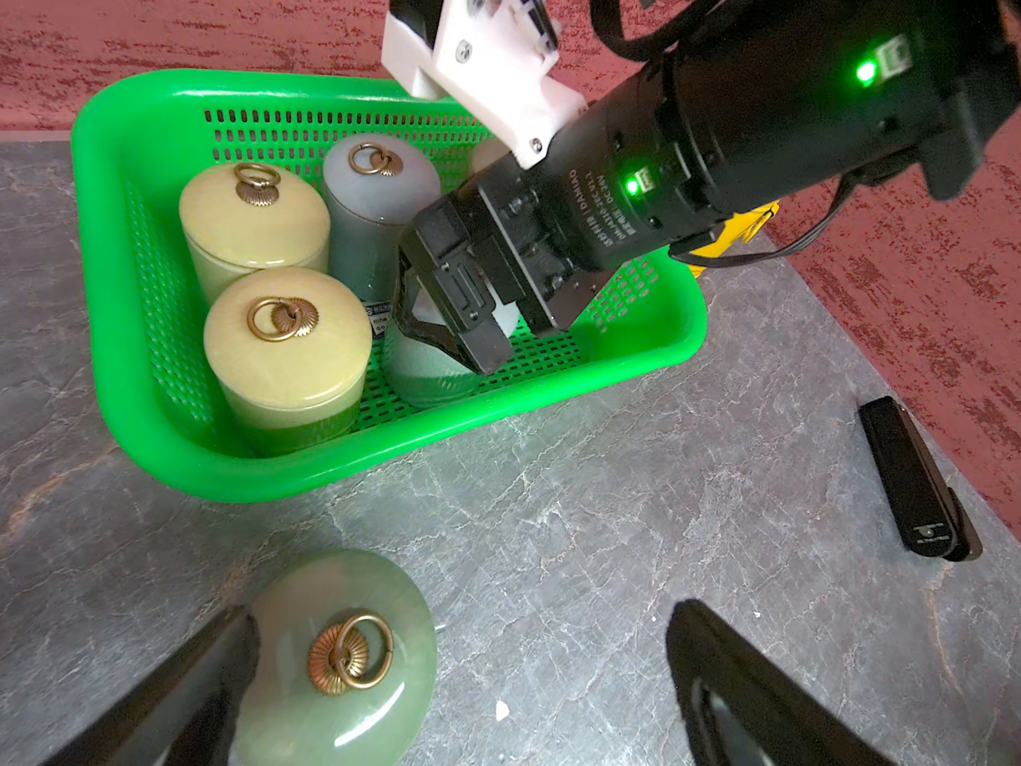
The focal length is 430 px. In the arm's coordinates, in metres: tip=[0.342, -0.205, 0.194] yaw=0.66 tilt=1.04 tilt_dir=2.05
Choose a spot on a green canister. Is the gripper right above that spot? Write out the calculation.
Green canister: at (337, 662)
Going straight down, the gripper lands at: (394, 639)
Offset right in the picture ≈ -0.021 m
Offset up in the picture ≈ -0.007 m
Picture right, in the arm's axes = (cos(yaw), sin(yaw)) = (cos(0.66), sin(0.66)) = (0.790, 0.613)
Picture up, in the arm's axes = (-sin(yaw), cos(yaw)) = (-0.613, 0.790)
Move = offset right * picture right + offset up * picture up = -0.021 * (0.790, 0.613) + (-0.007) * (-0.613, 0.790) = (-0.012, -0.018) m
Target = tip + move = (0.342, -0.205) + (-0.012, -0.018) = (0.330, -0.223) m
Distance to move = sqrt((-0.012)^2 + (-0.018)^2) = 0.022 m
Lined up (within 0.02 m)? 0.022 >= 0.02, so no
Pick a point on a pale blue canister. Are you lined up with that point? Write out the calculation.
Pale blue canister: at (426, 378)
Going straight down, the gripper lands at: (394, 639)
Offset right in the picture ≈ 0.017 m
Offset up in the picture ≈ 0.140 m
Picture right, in the arm's axes = (cos(yaw), sin(yaw)) = (cos(0.66), sin(0.66)) = (0.790, 0.613)
Picture up, in the arm's axes = (-sin(yaw), cos(yaw)) = (-0.613, 0.790)
Move = offset right * picture right + offset up * picture up = 0.017 * (0.790, 0.613) + 0.140 * (-0.613, 0.790) = (-0.072, 0.121) m
Target = tip + move = (0.342, -0.205) + (-0.072, 0.121) = (0.270, -0.084) m
Distance to move = sqrt((-0.072)^2 + 0.121^2) = 0.141 m
Lined up (within 0.02 m)? 0.141 >= 0.02, so no
